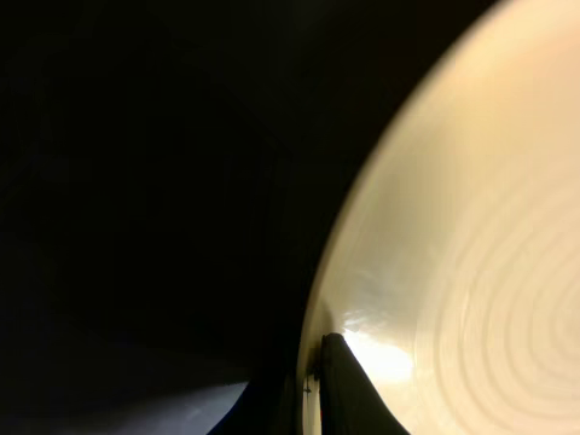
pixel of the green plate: not in the image
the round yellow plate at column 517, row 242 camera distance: 9.8 centimeters
